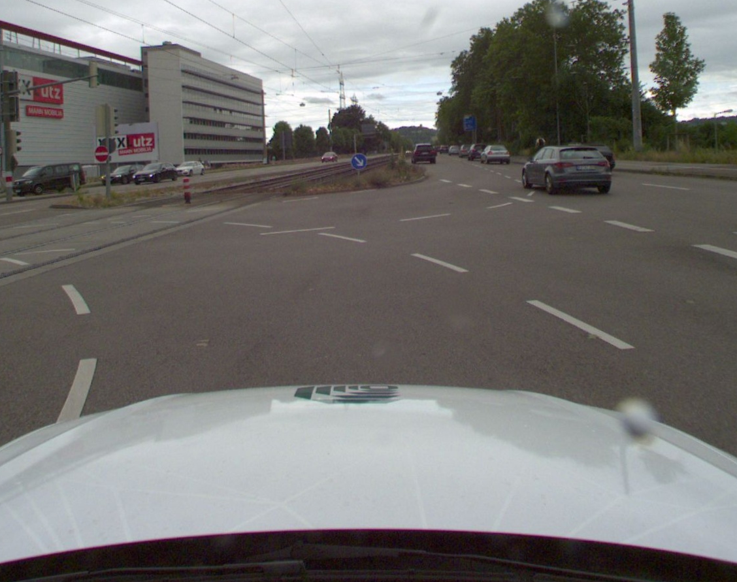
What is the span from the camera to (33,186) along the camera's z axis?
39.3 metres

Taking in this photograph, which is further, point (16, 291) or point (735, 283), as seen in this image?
point (16, 291)

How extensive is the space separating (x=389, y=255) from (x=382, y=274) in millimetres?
1353

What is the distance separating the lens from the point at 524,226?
11515mm

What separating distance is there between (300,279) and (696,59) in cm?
3421

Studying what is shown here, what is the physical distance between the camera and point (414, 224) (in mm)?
12352

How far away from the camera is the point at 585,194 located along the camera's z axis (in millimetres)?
17859

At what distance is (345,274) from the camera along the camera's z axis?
25.4 ft

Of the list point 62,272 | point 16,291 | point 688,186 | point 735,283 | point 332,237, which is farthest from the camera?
point 688,186

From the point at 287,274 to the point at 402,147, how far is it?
32051 mm

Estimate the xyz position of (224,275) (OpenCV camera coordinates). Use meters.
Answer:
(-1.80, -0.20, 7.91)

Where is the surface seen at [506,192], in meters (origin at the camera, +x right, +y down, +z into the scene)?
(4.15, -2.96, 19.25)

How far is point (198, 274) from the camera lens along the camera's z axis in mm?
8022

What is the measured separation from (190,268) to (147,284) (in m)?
0.90

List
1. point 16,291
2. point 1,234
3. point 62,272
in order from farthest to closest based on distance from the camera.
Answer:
point 1,234 → point 62,272 → point 16,291

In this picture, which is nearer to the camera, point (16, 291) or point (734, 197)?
point (16, 291)

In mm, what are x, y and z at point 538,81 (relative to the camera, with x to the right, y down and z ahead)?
(17025, -20418, 61418)

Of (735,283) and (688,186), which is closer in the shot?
(735,283)

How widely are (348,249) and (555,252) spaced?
2.92 metres

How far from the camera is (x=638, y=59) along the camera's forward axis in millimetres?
37986

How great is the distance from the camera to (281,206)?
666 inches

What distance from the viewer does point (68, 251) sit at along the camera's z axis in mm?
10259

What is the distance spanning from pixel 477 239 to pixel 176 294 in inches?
200
